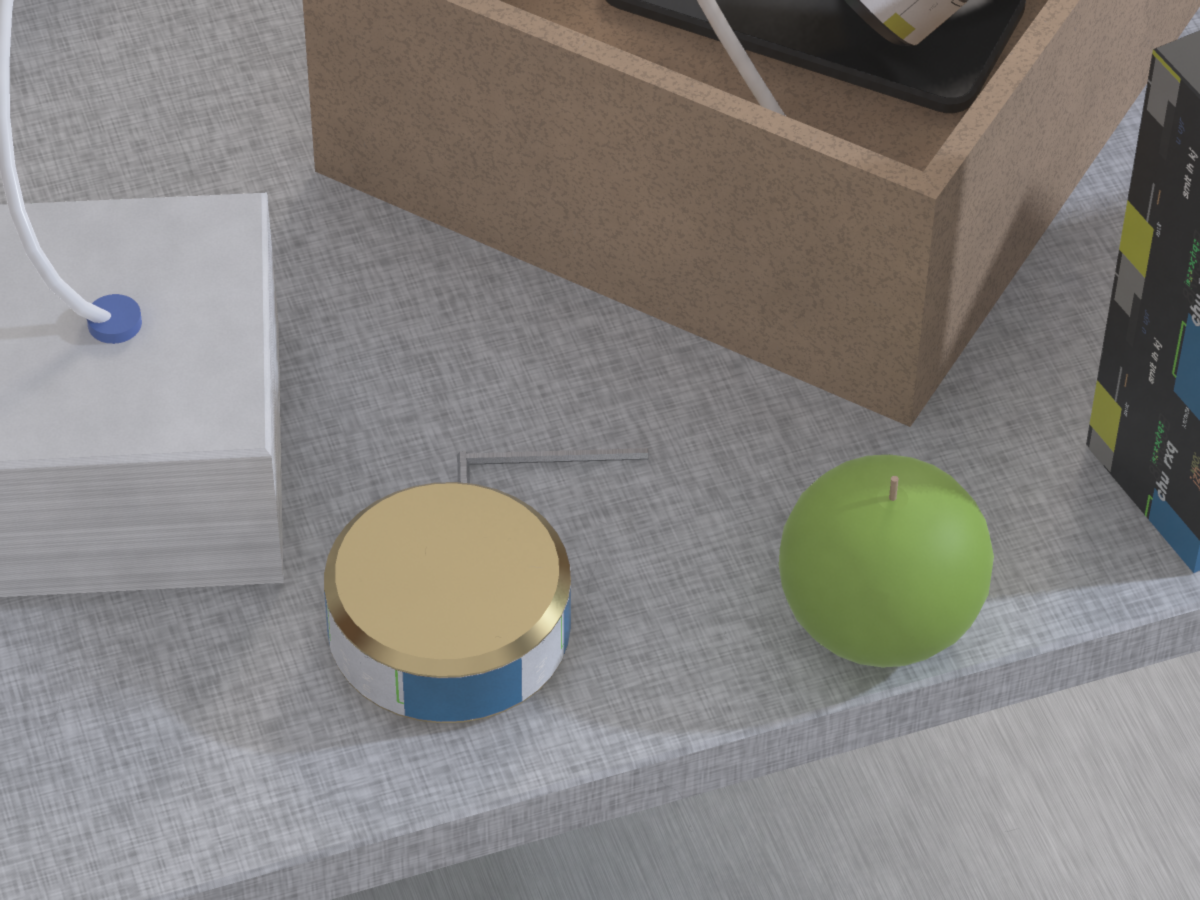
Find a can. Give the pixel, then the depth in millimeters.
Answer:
[448, 602], 1247 millimeters

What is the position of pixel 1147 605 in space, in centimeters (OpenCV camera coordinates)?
(19.3, 5.5, 129.3)

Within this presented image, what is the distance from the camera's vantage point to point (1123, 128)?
4.746ft

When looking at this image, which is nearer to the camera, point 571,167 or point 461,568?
point 461,568

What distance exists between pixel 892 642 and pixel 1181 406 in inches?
5.19

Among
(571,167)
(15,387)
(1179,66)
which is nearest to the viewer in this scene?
(1179,66)

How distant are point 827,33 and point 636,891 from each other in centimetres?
89.0

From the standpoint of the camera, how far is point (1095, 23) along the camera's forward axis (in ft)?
4.44

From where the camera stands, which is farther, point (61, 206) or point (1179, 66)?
point (61, 206)

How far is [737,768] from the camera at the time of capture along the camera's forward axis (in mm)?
1269

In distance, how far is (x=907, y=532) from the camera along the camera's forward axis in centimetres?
122.8

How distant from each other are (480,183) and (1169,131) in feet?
0.96

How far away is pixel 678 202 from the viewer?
4.350 ft

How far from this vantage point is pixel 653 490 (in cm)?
132.5

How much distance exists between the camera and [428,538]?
1.26 m

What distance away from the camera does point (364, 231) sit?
140.7cm

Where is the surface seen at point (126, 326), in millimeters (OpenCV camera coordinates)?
(-164, -43, 1269)

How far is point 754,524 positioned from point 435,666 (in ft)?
0.48
